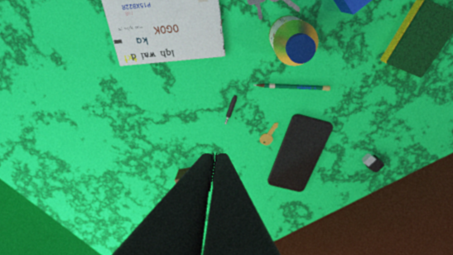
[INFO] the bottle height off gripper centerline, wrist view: up 3.4 centimetres
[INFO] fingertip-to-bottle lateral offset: right 7.0 centimetres
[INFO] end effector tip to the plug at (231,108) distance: 29.7 centimetres
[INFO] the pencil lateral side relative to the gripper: right
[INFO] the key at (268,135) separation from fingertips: 32.6 centimetres
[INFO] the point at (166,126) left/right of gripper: left
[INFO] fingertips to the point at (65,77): 39.3 centimetres
